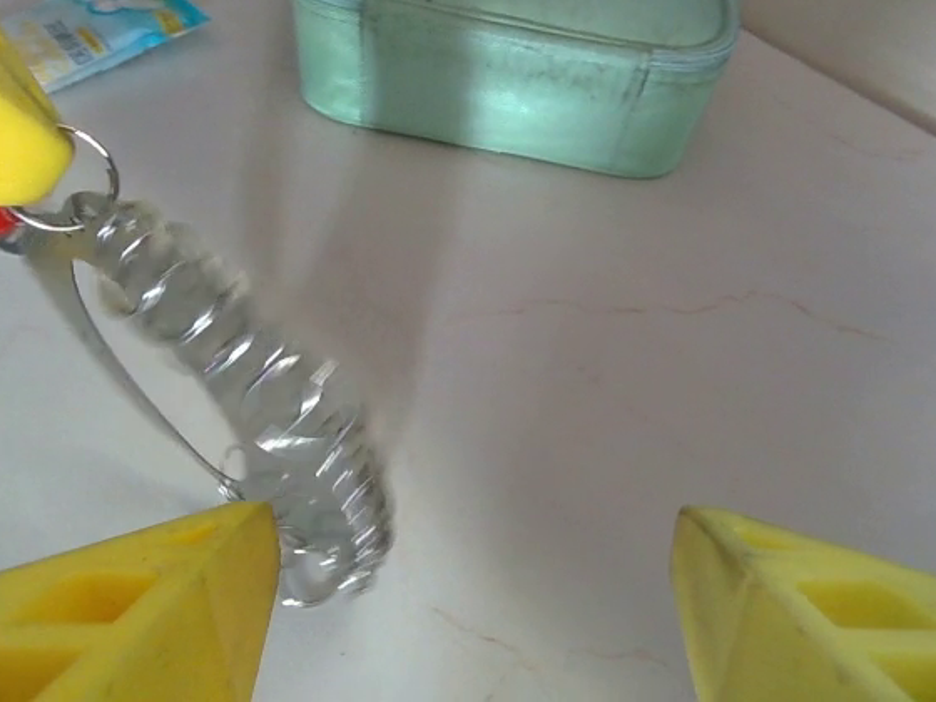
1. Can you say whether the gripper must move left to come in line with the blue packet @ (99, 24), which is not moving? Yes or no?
Yes.
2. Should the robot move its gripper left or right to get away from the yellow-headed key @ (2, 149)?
right
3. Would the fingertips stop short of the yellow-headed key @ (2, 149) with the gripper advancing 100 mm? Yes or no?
No.
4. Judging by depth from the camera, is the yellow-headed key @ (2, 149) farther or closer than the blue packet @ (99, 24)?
closer
